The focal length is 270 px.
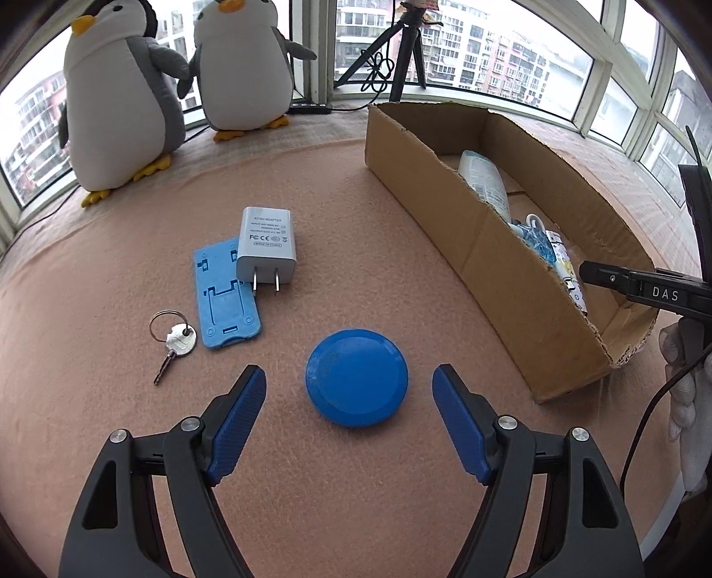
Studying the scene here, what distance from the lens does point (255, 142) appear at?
0.273 m

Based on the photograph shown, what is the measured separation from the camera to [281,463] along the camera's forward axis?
10.8 centimetres

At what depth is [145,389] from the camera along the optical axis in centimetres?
11.9

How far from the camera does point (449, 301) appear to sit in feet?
0.529

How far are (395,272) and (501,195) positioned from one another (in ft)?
0.353

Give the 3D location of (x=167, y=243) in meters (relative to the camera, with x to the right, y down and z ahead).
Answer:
(-0.146, -0.041, 0.179)

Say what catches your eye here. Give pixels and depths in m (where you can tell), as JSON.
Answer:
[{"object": "blue plastic stand", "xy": [225, 291], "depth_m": 0.152}, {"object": "black tripod", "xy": [401, 54]}, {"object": "blue round disc", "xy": [356, 377], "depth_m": 0.121}, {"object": "white power adapter", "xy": [266, 243], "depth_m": 0.147}, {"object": "cardboard box", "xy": [512, 276], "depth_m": 0.120}, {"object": "ring", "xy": [152, 320]}]

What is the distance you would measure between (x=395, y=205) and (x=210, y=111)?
10.29 inches

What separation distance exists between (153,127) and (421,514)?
417 mm

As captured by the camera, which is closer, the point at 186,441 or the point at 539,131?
the point at 186,441

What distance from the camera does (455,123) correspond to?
233 millimetres

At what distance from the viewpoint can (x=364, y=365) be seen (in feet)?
0.407

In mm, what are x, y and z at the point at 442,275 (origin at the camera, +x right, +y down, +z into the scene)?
(60, -13, 172)

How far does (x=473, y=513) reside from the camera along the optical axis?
93 mm

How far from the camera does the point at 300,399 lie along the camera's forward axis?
12.6 centimetres

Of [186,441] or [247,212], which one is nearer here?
[186,441]

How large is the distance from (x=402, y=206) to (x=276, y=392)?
0.540 ft

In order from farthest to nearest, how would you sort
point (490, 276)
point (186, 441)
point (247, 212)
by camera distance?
point (247, 212) > point (490, 276) > point (186, 441)
